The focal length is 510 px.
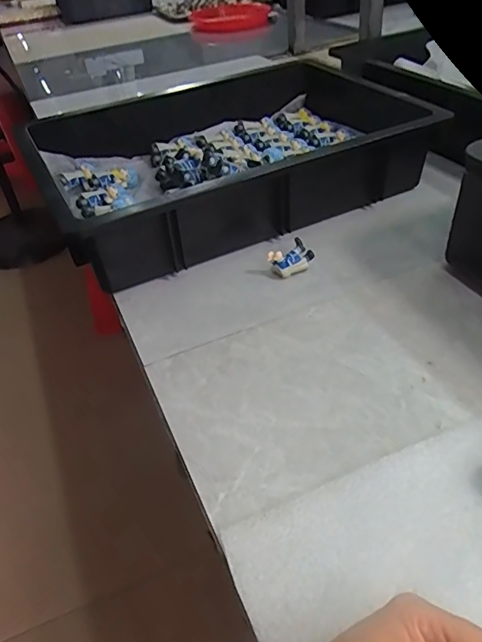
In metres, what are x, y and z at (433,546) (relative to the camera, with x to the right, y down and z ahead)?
(0.114, 0.134, 0.300)

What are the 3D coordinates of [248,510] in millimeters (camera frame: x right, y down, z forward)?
(5, 123, 329)

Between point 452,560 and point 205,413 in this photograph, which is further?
point 205,413

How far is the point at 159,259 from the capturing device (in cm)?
51.8

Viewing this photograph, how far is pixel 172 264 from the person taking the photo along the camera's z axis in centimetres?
53.1

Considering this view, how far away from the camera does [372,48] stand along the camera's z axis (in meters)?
0.86

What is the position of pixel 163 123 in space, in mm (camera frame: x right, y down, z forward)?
(-119, -305, 783)

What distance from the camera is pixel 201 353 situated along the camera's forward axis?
450 millimetres

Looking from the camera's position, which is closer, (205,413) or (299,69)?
(205,413)

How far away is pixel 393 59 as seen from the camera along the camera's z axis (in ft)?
2.81

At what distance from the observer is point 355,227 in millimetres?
588

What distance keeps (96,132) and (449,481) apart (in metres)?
0.64

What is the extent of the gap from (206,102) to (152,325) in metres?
0.48

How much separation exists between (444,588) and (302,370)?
0.19 meters

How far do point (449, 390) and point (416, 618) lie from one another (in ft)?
0.69

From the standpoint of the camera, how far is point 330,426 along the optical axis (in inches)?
14.85

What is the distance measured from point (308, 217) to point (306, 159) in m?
0.08

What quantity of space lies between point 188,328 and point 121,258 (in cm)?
9.9

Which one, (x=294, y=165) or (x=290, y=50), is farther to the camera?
(x=290, y=50)

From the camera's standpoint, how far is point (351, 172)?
0.56 m

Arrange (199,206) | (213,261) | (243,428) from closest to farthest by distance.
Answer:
(243,428) → (199,206) → (213,261)

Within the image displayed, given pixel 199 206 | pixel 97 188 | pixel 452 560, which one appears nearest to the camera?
pixel 452 560

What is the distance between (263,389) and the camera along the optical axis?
16.18 inches
